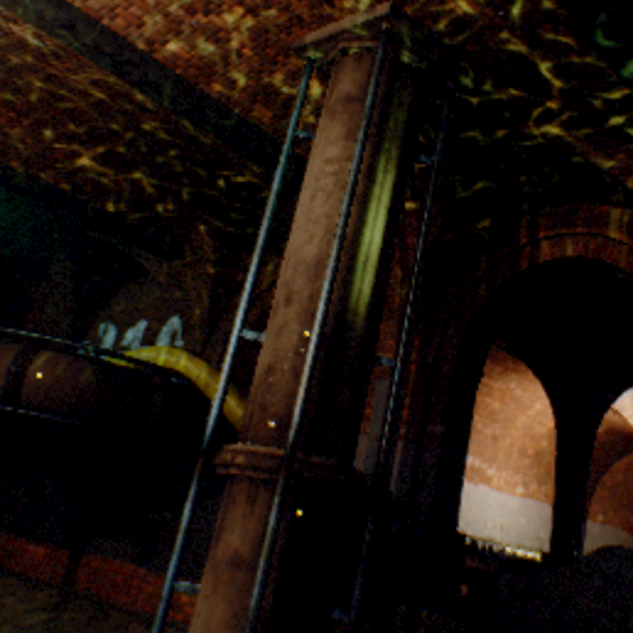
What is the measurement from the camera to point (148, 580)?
10.5 m

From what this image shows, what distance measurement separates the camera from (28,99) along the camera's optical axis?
36.4 feet

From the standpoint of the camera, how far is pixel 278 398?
685cm

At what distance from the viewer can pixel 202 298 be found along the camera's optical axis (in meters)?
15.0

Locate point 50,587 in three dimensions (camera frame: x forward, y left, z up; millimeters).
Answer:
(11967, 3545, -3636)

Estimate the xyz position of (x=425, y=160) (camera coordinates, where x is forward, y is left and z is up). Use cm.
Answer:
(789, -116, 164)

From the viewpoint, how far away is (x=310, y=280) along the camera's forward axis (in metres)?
7.12

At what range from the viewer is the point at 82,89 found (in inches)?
411

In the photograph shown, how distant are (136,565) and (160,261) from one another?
6181 millimetres

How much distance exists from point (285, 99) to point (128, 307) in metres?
9.86

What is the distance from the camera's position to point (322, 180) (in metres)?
7.43

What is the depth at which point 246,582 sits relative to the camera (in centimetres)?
645

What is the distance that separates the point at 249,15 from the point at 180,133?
317cm

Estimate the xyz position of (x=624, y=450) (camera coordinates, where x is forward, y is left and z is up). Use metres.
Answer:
(24.59, -9.96, -4.19)

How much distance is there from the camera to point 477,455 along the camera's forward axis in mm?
20783
